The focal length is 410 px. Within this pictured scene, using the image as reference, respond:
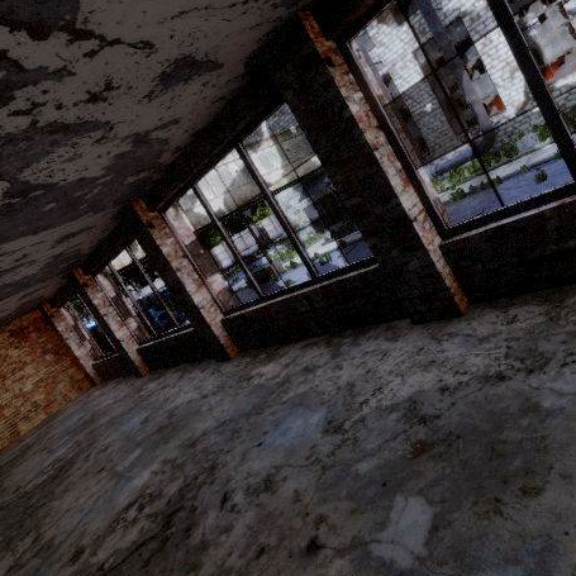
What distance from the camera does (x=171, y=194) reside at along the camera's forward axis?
6.42 meters

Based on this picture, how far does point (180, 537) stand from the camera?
3.37 meters

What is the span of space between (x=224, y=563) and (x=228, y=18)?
3.80 meters

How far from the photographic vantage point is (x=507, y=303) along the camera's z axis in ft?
11.9

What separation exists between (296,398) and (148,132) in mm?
3229

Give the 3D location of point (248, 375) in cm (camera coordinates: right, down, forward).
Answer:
(-55, 124, 604)

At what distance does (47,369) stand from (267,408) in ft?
40.2

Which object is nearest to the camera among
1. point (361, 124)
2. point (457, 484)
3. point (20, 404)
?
point (457, 484)

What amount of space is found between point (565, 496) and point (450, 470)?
0.62 m

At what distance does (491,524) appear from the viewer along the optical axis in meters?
1.95

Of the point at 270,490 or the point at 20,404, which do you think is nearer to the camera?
the point at 270,490

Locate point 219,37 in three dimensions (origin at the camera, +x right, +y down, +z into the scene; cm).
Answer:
(-54, -201, 312)

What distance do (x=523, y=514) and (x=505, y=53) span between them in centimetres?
2231

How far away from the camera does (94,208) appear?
599cm

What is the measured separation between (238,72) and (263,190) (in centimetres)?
153

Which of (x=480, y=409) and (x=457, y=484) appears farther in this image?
(x=480, y=409)

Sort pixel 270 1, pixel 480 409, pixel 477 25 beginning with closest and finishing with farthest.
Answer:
pixel 480 409, pixel 270 1, pixel 477 25

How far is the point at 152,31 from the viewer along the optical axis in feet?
8.50

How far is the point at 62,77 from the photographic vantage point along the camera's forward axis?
259 centimetres

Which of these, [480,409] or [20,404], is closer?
[480,409]

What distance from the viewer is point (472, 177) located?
1730 centimetres

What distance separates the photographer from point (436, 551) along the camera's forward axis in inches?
78.8

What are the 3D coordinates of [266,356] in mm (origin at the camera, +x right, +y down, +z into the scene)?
(-310, 1026, 6388)
